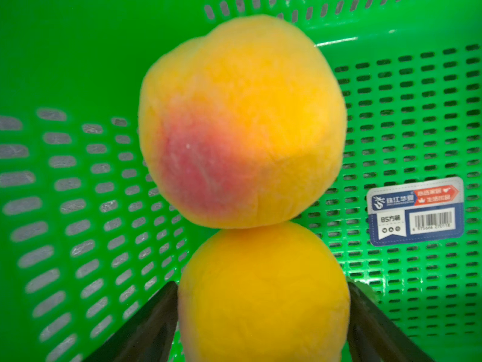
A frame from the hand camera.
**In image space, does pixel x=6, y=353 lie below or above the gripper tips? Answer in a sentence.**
In the image, pixel x=6, y=353 is below the gripper tips.

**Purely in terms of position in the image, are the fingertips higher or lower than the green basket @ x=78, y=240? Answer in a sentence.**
The fingertips are lower in the image.

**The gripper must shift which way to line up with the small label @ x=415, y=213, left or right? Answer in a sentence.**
Aligning the TCP with the small label @ x=415, y=213 requires a shift to the right.

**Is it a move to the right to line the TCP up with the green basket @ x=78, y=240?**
no

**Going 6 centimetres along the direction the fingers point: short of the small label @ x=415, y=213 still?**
no

